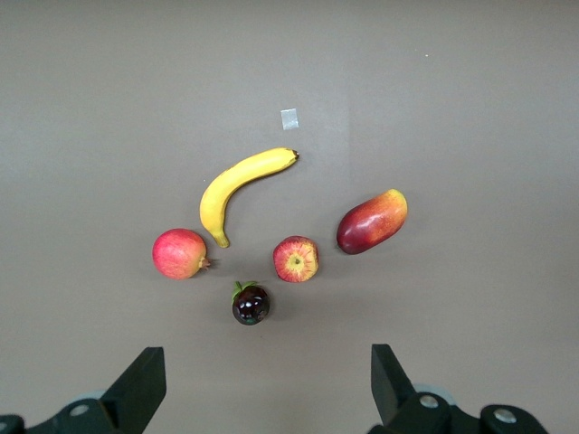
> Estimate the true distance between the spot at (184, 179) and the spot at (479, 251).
48.7cm
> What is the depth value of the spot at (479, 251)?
55.9cm
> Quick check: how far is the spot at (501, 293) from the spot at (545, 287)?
7.1cm
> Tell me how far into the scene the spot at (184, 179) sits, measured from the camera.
56.2cm
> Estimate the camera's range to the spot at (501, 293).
56.5cm
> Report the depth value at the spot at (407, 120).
54.0cm
